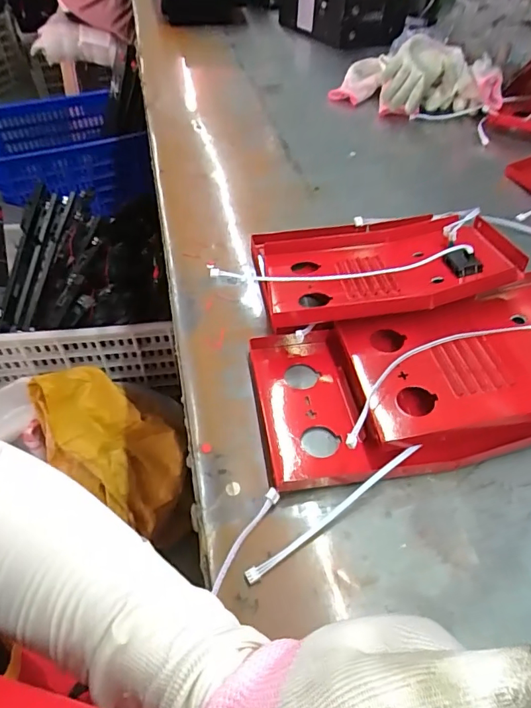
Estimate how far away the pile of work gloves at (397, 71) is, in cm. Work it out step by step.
Edges: (329, 91), (502, 78)
True size ≈ 29.2 cm
Apparent size = √((502 - 329)² + (91 - 78)²) = 173 px
Focal length ≈ 480 px
Distance from the camera = focal length × true size / apparent size = 480 × 29.2 / 173 = 81.0 cm
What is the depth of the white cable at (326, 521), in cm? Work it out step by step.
Edges: (246, 581), (420, 448)
True size ≈ 15.8 cm
Apparent size = √((420 - 246)² + (581 - 448)²) = 219 px
Distance from the camera = focal length × true size / apparent size = 480 × 15.8 / 219 = 34.6 cm
